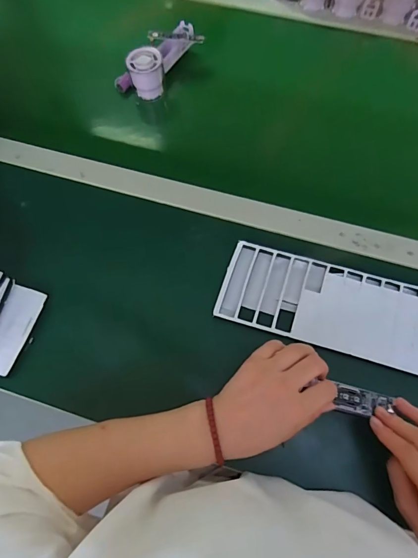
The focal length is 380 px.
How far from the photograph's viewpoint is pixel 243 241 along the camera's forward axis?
0.505 meters

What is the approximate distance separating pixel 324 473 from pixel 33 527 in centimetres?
28.7

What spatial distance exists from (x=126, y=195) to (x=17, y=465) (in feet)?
1.182

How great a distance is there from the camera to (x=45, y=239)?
524 millimetres

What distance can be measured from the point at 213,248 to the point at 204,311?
9.0 centimetres

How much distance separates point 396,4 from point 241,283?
0.587 m

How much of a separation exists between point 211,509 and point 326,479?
0.163 meters

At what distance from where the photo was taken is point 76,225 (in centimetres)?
53.2

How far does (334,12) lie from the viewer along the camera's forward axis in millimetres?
690

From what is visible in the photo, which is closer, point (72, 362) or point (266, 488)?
point (266, 488)

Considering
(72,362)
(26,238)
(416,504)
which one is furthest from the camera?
(26,238)

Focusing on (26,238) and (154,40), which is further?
(154,40)

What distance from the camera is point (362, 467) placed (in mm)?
417

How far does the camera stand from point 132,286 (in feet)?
1.535

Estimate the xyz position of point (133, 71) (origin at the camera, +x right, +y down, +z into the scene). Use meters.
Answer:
(-0.118, -0.323, 0.591)

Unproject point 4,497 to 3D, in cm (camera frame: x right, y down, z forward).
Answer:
(-16.4, 17.5, 30.4)

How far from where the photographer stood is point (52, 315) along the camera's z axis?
0.470 meters

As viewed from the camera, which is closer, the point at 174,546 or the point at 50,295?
the point at 174,546

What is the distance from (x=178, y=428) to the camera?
371mm

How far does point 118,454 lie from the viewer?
364 mm

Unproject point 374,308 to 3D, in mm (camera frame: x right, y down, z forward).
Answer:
(206, 37, 471)

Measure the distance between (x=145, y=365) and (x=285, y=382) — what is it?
0.168 meters

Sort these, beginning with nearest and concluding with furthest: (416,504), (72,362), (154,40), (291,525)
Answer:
(291,525)
(416,504)
(72,362)
(154,40)
